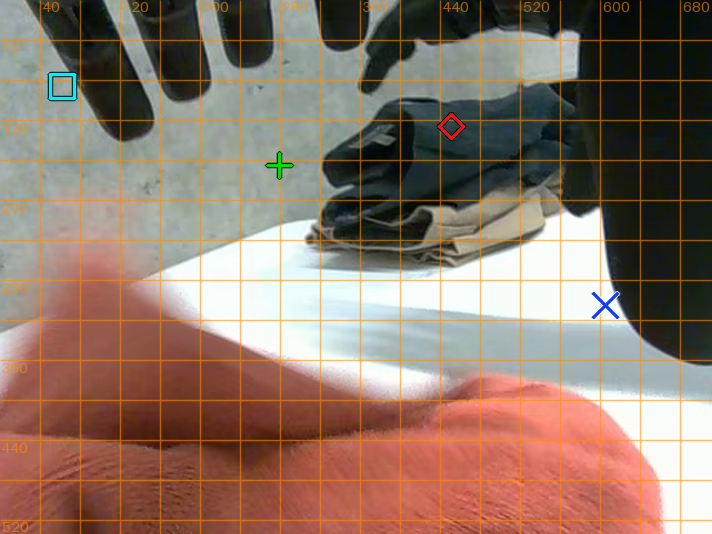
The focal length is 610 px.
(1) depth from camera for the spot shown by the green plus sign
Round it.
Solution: Estimated at 94 centimeters.
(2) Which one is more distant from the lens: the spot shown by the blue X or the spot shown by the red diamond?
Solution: The spot shown by the red diamond.
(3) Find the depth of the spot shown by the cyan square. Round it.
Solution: About 66 centimeters.
